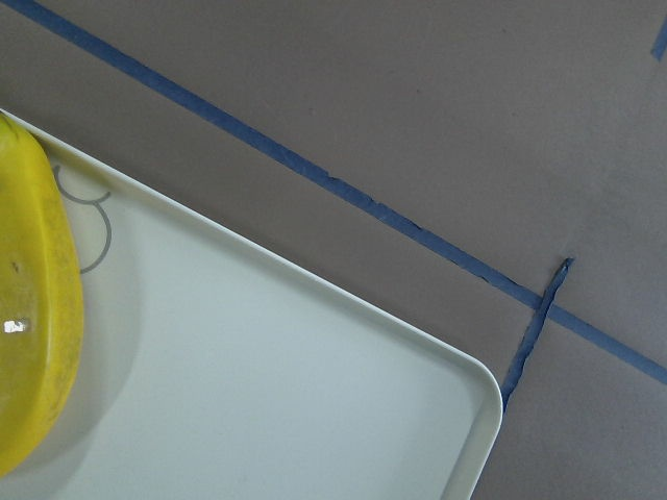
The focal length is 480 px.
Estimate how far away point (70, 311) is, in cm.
24.0
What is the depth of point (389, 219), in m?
0.30
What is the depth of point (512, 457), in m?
0.31
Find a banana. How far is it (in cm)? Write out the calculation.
Location: (40, 281)
Endpoints: (41, 149), (41, 441)
Apparent span = 441 − 149 = 292 px
Physical span ≈ 14.4 cm
Distance = focal length × physical span / apparent span = 480 × 14.4 / 292 = 23.7 cm
